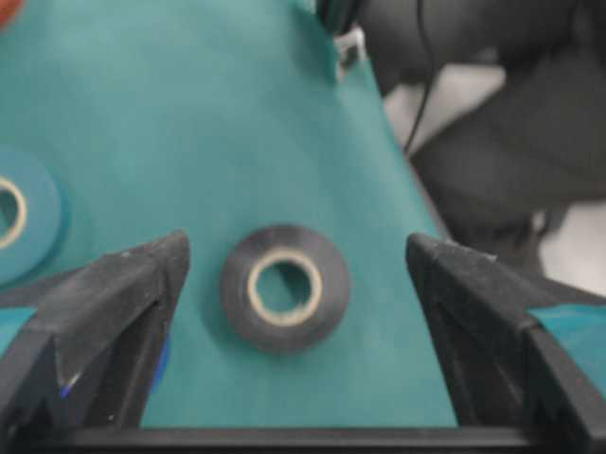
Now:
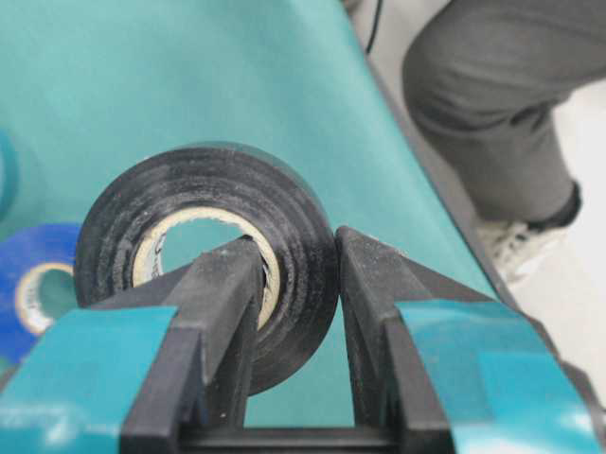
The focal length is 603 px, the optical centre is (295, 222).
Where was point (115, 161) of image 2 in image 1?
[163, 223]
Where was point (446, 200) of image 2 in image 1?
hidden
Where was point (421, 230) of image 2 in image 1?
hidden
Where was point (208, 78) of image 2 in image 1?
[261, 156]
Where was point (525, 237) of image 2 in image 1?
hidden
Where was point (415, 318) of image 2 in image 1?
moved
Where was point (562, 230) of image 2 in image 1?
hidden
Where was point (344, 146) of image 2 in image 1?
[381, 231]
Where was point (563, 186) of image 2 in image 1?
hidden
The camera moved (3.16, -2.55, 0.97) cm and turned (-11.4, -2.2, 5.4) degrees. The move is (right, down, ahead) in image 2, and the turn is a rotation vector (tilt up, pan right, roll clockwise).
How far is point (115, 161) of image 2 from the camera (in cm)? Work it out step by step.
In image 1: (163, 223)
Lens distortion: small
Corrected for the turn = (163, 223) rotated by (11.4, 2.2, -5.4) degrees = (180, 114)
Shift in x = 180 − 115 = 65 px
Pixels from centre = 180 − 295 = -115 px
Depth = (focal length × move right − pixels from centre × move ahead) / shift = (603 × 3.16 − (-115) × 0.97) / 65 = (1905.48 − (-111.55)) / 65 = 2017.03 / 65 = 31.0 cm
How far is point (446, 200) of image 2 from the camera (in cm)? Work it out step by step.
In image 1: hidden, so can't triangulate
Depth by eye ≈ 33.4 cm
